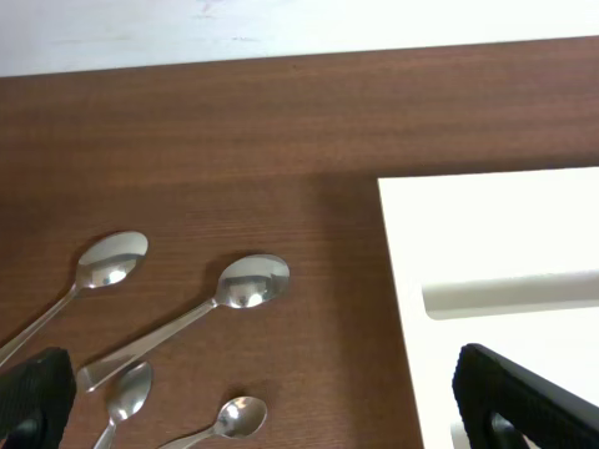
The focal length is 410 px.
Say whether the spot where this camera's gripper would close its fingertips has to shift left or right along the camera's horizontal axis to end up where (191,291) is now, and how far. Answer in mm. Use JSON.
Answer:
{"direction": "left", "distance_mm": 82}

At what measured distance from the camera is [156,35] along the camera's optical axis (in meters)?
0.399

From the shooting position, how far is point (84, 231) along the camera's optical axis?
34.7 cm

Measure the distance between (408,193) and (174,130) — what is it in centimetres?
23.3

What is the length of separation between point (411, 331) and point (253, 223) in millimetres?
160

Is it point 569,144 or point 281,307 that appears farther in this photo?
point 569,144

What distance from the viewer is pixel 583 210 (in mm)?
377

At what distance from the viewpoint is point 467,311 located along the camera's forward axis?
1.123ft

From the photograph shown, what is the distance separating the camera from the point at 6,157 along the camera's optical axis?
1.221ft

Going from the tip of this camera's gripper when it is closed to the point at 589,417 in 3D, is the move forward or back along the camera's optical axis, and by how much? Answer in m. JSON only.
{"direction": "back", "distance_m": 0.031}

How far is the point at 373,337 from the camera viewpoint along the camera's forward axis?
330mm

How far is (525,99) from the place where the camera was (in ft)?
1.442

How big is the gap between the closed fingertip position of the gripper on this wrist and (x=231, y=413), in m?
0.232

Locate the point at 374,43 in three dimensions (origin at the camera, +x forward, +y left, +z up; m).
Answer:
(0.449, -0.082, 0.198)

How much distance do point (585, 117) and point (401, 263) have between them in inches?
11.42

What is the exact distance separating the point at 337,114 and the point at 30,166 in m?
0.307

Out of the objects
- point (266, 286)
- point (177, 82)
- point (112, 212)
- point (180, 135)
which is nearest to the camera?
point (266, 286)

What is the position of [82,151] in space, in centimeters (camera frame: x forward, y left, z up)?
(38.0, 21.2, 7.2)

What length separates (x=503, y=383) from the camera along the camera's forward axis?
8.0 cm

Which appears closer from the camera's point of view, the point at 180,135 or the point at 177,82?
the point at 180,135

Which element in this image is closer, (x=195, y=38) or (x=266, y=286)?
(x=266, y=286)

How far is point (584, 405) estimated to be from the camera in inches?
2.67

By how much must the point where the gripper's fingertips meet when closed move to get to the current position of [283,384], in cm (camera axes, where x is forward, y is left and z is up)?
(21.5, 0.4, -8.9)

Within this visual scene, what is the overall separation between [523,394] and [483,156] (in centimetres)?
37.2

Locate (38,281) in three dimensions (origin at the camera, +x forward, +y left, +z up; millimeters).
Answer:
(327, 223, -49)

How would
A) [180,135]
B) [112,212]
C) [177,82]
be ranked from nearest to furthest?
[112,212]
[180,135]
[177,82]

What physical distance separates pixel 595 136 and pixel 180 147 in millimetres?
413
